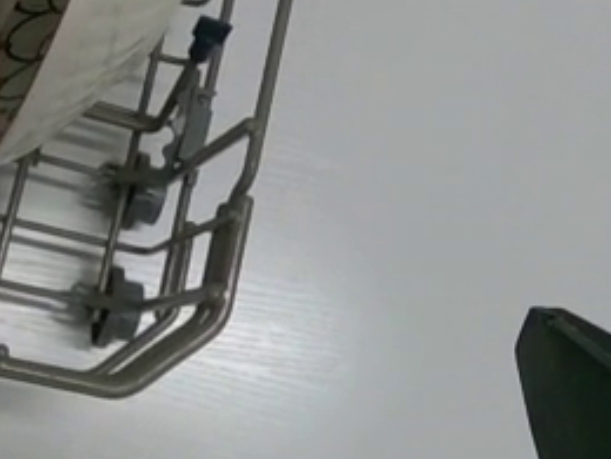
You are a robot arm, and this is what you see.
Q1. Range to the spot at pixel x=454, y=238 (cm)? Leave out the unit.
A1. 49.4

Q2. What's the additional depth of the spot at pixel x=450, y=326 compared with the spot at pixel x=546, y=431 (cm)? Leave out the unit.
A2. 34.6

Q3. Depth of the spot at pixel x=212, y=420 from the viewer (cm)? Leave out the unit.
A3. 43.0

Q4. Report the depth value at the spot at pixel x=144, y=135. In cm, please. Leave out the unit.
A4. 41.3

